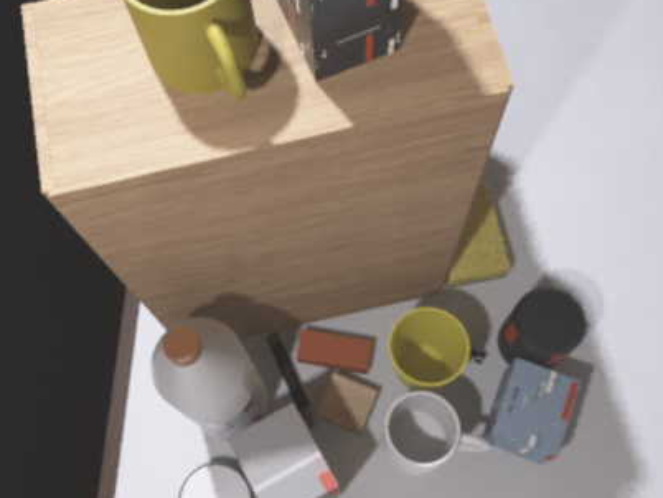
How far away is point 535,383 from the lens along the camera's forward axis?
0.873 meters

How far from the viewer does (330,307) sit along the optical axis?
940 millimetres

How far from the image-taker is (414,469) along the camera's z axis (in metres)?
0.852

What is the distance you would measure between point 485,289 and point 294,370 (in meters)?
0.249

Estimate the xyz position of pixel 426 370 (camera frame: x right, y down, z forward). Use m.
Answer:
(0.109, 0.141, 0.958)

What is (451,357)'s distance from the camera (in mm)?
924

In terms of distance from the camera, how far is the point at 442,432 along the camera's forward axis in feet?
3.064

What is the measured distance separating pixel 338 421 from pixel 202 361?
0.917ft

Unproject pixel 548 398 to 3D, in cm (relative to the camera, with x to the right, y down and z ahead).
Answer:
(22.4, 15.5, 86.7)

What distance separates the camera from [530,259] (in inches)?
39.53

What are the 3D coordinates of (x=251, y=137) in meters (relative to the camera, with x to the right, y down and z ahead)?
(-0.053, -0.074, 0.537)

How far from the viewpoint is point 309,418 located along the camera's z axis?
93.4cm

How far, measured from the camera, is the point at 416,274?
892 millimetres

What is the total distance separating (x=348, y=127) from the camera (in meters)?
0.538
